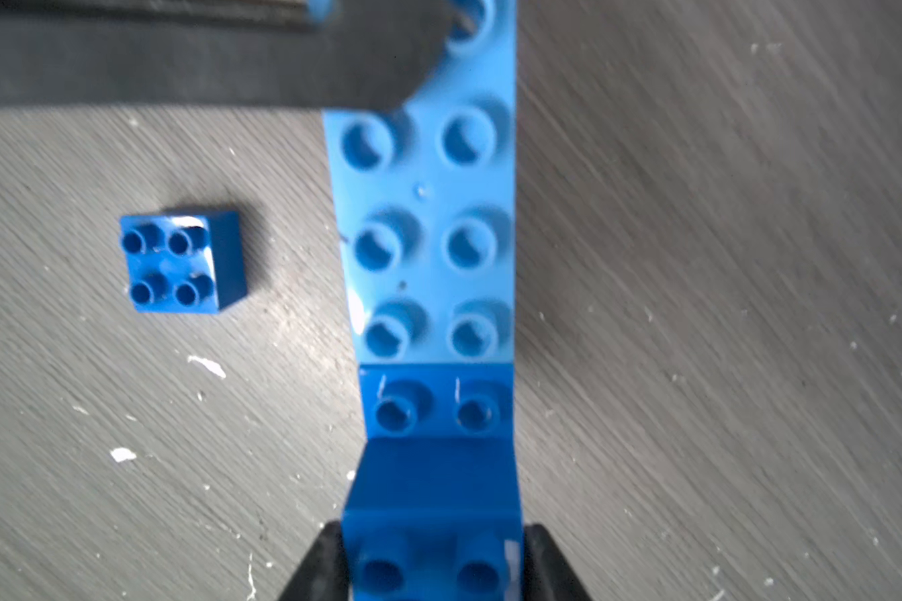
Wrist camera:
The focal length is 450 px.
**In a depth visualization where nearer surfaces are drawn brighter, which would appear darker, the wider light blue brick at 421,165 or the small blue brick at 184,255?
a. the wider light blue brick b. the small blue brick**
b

**If the image were flipped so that left becomes right, which side of the small blue brick at 184,255 would the wider light blue brick at 421,165 be on, left or right?
a. left b. right**
a

**If the small blue brick at 184,255 and the wider light blue brick at 421,165 swapped places, would the small blue brick at 184,255 end up farther from the camera than it is now?
a. no b. yes**
a

**A guess about which side of the wider light blue brick at 421,165 the small blue brick at 184,255 is on turned out incorrect. Which side was guessed, right or left?
a. left b. right**
b

